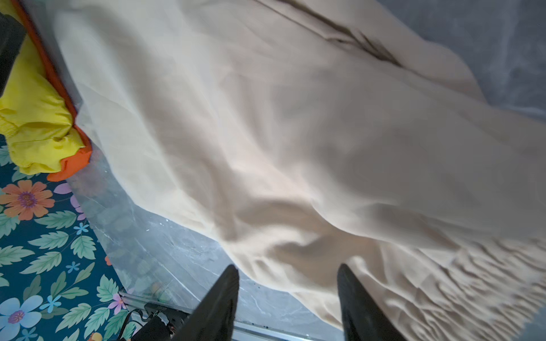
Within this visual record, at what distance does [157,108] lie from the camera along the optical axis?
7.04 inches

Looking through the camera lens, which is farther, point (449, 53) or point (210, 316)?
point (449, 53)

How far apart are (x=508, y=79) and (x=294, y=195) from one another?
13.9 cm

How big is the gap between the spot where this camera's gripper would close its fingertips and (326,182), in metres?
0.06

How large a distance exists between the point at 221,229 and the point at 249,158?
0.226 feet

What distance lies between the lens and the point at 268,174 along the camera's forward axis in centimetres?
15.6

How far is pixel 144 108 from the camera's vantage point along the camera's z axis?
0.18m

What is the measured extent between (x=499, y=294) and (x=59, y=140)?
0.60 metres

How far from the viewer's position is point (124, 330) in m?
0.59

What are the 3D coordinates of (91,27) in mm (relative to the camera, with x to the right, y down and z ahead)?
(-184, -122, 181)

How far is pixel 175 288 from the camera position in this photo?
1.291 ft

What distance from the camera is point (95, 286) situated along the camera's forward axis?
595 mm

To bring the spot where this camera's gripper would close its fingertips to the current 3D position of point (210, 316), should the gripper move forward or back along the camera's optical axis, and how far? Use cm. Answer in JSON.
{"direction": "back", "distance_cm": 2.9}

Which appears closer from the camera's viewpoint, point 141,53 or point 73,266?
point 141,53

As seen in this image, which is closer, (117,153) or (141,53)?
(141,53)

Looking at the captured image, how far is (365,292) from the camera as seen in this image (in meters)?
0.07

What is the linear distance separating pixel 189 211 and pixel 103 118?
0.512 ft

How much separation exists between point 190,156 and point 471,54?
209 millimetres

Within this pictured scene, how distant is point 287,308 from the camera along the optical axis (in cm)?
24.0

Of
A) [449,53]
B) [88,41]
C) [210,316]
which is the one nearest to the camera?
[210,316]

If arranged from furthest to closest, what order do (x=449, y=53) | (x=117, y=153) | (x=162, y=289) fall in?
1. (x=162, y=289)
2. (x=117, y=153)
3. (x=449, y=53)

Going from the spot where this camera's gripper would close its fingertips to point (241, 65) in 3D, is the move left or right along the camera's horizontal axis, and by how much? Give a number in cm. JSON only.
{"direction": "left", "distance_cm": 2.9}

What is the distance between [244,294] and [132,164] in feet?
0.73

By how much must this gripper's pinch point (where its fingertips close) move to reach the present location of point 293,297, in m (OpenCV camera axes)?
(0.011, 0.099, 0.135)

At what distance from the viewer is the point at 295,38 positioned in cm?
11.4

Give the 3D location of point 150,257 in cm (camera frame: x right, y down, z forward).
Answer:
(-29.0, 18.7, 41.0)

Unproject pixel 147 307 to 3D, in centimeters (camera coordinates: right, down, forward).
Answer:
(-35.1, 34.0, 48.5)
